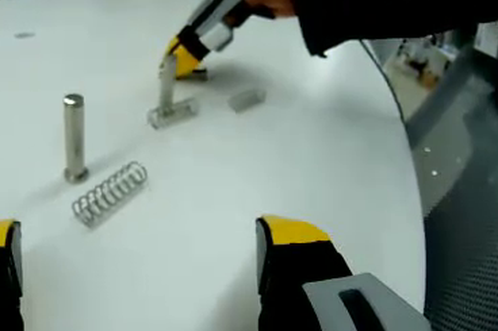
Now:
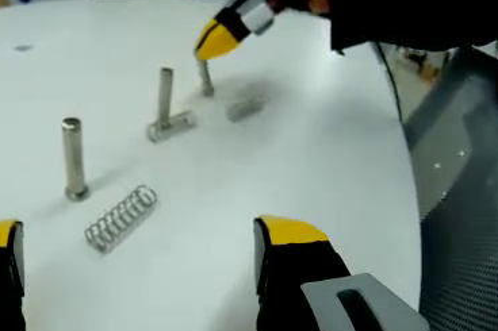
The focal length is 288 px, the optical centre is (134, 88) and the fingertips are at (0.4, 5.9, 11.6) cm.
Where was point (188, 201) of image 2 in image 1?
[188, 188]
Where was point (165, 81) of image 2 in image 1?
[168, 69]
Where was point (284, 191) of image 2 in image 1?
[286, 182]
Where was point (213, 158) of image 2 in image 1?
[214, 147]
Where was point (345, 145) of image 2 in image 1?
[345, 140]
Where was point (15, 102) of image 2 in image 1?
[15, 85]
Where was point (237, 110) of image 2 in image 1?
[239, 100]
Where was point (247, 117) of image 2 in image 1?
[249, 108]
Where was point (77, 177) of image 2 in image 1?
[77, 158]
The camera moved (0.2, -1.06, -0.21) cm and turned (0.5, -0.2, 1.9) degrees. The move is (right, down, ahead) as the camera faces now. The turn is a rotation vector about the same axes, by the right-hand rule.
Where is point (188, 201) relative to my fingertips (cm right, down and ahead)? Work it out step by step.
Same point in image 1: (188, 188)
Lens distortion: too large to triangulate
Depth ≈ 18.4 cm
Right of the camera ≈ 3.7 cm
Down from the camera ≈ 7.8 cm
From the fingertips = (right, down, depth) - fingertips = (3.7, 7.8, 18.4) - (0.4, 5.9, 11.6) = (3.3, 1.9, 6.8) cm
If I closed now, would that point be between the fingertips? no
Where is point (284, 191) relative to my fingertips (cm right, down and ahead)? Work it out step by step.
Same point in image 1: (286, 182)
Lens distortion: too large to triangulate
Depth ≈ 18.9 cm
Right of the camera ≈ 11.6 cm
Down from the camera ≈ 7.9 cm
From the fingertips = (right, down, depth) - fingertips = (11.6, 7.9, 18.9) - (0.4, 5.9, 11.6) = (11.2, 2.0, 7.3) cm
If I closed now, would that point be between the fingertips? no
